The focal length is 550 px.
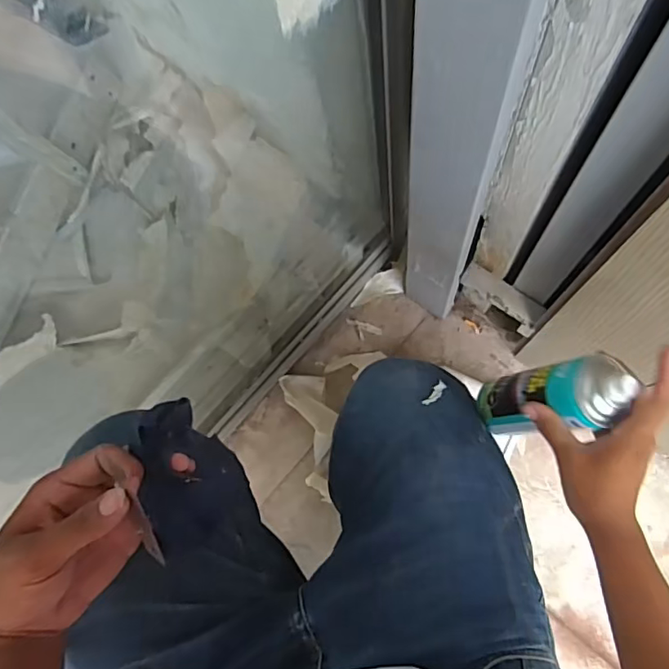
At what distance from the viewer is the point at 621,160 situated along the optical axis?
1.305 feet

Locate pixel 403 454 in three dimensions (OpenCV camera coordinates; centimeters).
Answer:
(6.6, 11.1, 48.6)

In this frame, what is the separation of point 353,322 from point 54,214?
456mm

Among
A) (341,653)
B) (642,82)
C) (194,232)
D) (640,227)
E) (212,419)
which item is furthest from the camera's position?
(194,232)

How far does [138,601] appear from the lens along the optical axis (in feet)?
1.418

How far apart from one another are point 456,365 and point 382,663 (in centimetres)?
51.4

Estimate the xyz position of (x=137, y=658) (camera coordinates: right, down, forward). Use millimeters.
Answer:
(-143, 246, 423)

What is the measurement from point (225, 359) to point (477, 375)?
0.383 metres

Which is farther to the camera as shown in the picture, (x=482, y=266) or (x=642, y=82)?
(x=482, y=266)

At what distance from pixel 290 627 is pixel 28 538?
0.197 m

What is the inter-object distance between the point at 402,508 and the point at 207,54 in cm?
63.2

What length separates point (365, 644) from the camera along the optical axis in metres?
0.420

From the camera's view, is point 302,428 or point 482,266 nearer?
point 482,266

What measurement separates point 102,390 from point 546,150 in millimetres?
678

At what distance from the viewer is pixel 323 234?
35.00 inches

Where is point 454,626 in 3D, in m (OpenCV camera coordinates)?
(0.100, 0.241, 0.418)

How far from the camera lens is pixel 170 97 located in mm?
911

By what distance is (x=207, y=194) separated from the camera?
0.899 meters

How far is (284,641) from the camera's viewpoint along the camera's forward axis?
0.429 meters

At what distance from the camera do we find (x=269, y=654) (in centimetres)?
42.7

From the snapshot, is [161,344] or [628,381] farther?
[161,344]

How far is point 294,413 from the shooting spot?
0.854m

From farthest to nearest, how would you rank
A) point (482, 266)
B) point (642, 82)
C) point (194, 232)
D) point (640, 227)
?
point (194, 232), point (482, 266), point (640, 227), point (642, 82)
